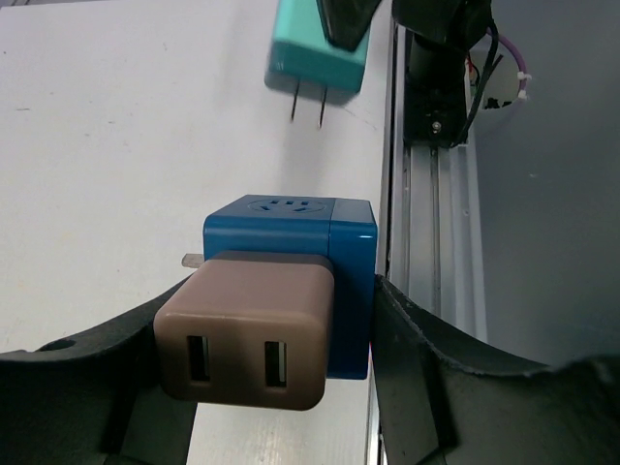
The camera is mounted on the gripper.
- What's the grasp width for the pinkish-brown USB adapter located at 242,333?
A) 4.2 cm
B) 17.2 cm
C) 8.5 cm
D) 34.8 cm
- A) 4.2 cm
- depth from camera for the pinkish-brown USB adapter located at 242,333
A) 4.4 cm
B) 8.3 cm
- B) 8.3 cm
